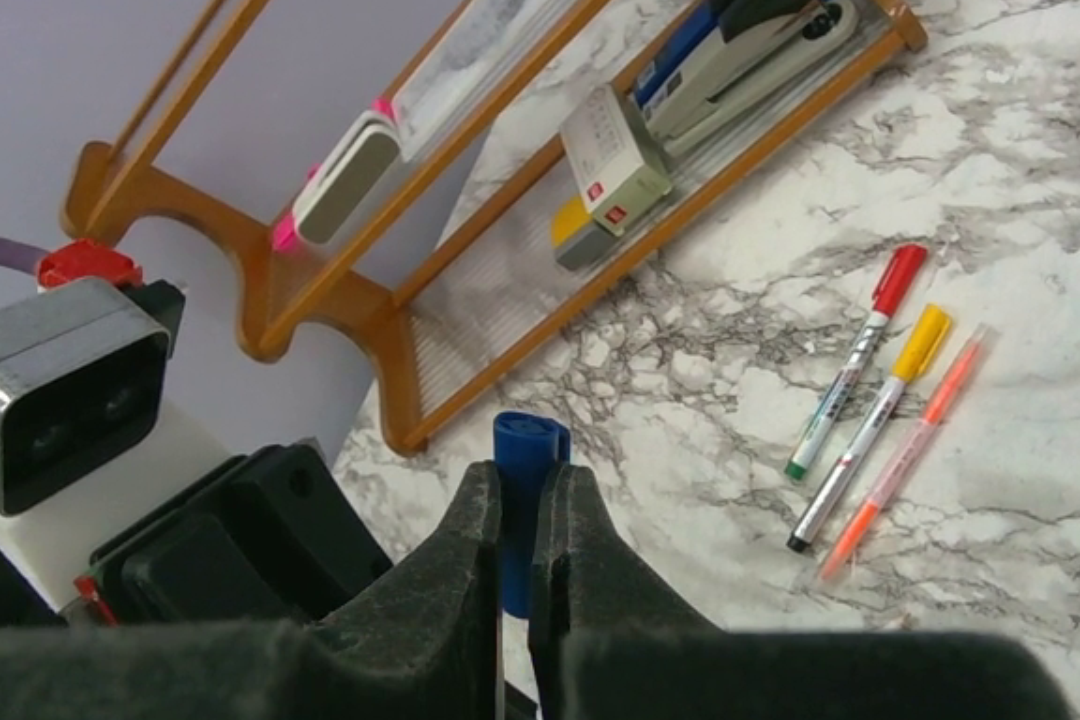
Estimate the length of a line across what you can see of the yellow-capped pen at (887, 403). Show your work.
True span ≈ 14.1 cm
Edges: (800, 549), (942, 311)
Apparent span = sqrt((942 - 800)^2 + (549 - 311)^2) = 277 px
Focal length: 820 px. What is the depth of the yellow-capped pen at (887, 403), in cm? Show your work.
Depth = focal length * true span / apparent span = 820 * 14.1 / 277 = 41.7 cm
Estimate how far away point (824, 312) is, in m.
0.469
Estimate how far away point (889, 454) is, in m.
0.411
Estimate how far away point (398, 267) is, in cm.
80.5
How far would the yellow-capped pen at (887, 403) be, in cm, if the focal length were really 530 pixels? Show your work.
Depth = focal length * true span / apparent span = 530 * 14.1 / 277 = 27.0 cm
